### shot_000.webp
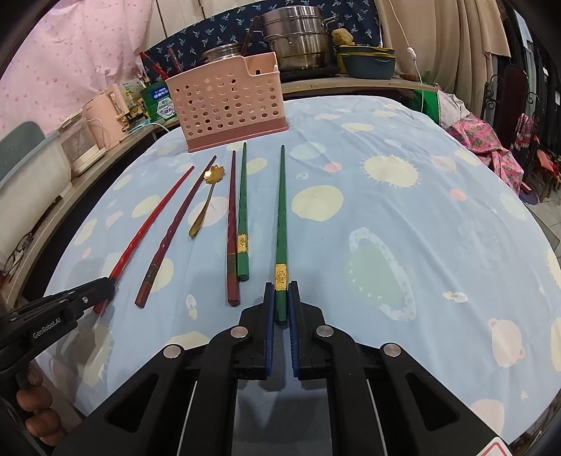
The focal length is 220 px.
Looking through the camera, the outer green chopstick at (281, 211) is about 17.9 centimetres away.
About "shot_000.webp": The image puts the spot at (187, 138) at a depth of 33.2 centimetres.
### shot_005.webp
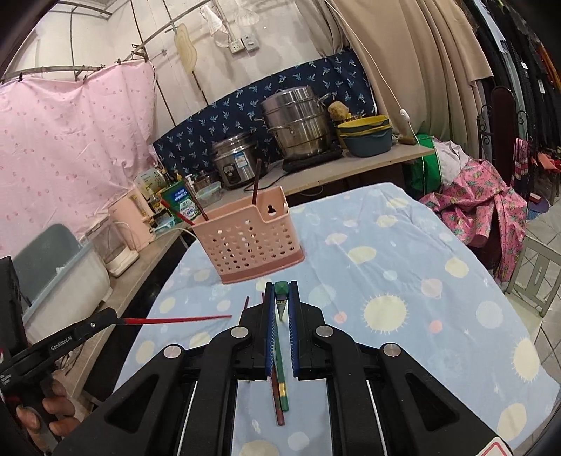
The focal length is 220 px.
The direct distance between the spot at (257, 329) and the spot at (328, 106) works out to 116.7 centimetres.
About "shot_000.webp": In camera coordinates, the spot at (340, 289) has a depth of 12.6 centimetres.
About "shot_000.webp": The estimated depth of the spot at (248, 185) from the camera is 22.4 centimetres.
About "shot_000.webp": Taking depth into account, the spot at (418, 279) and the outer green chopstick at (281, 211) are 11.7 centimetres apart.
